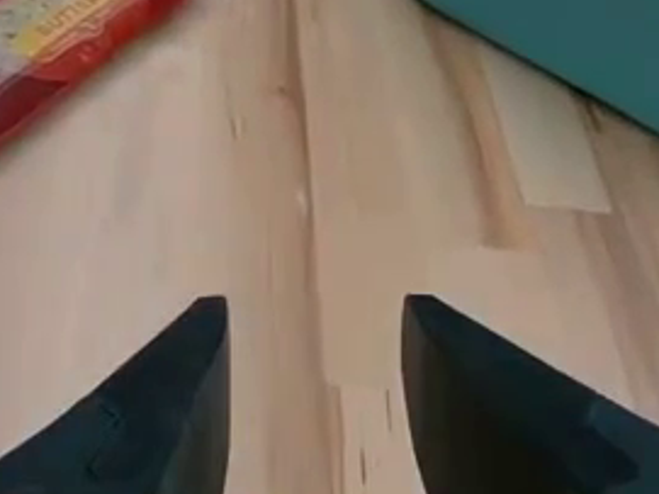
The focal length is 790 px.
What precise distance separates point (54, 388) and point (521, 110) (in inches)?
9.75

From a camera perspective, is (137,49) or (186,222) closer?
(186,222)

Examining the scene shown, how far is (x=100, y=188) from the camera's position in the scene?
286mm

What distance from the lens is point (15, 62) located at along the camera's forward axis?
0.29 meters

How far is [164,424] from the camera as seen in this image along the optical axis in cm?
6.8

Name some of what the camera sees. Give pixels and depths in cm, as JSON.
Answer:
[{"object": "teal tub", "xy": [645, 37], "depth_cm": 35.2}]

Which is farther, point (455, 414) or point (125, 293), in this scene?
point (125, 293)

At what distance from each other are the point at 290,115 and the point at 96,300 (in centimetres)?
12.3

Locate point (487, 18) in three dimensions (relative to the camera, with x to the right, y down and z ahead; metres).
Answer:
(0.077, -0.113, 0.388)

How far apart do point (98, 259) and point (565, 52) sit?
0.790 feet

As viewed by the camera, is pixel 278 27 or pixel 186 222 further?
pixel 278 27

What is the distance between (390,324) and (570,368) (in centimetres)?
6.7

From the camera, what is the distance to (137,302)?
0.26 metres

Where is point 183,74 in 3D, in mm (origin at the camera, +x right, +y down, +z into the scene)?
(-64, -75, 333)

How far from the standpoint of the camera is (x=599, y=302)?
0.32 meters

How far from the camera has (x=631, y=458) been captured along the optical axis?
67 mm

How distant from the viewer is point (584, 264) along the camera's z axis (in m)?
0.33

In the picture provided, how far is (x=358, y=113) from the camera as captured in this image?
0.35 meters
